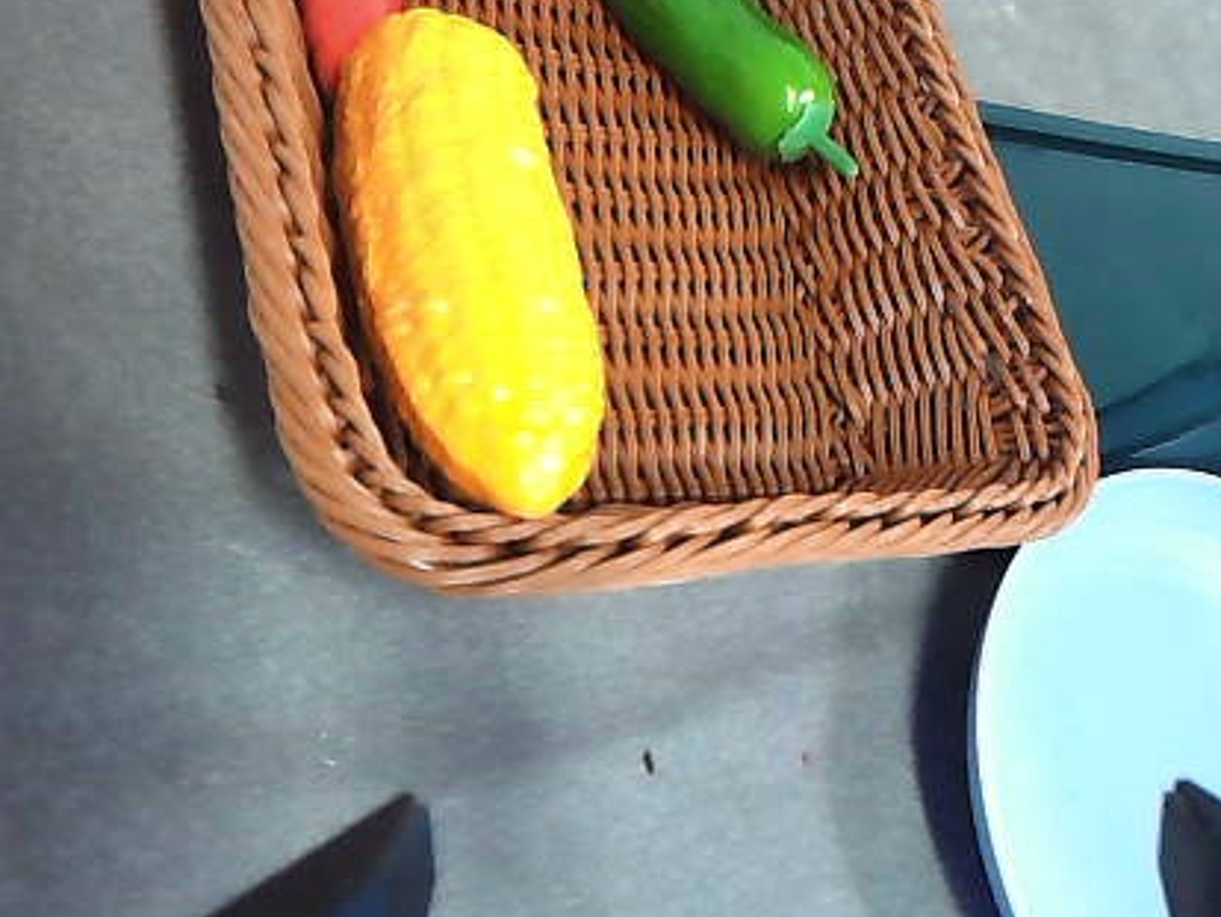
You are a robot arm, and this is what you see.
Can you tell me whether the green pepper at (750, 72) or the corn at (461, 237) is closer to the camera?
the corn
Work out how far the brown woven wicker basket at (842, 367) is from the camera's viewpoint. Measure in inches. Roughly is fine.
15 in
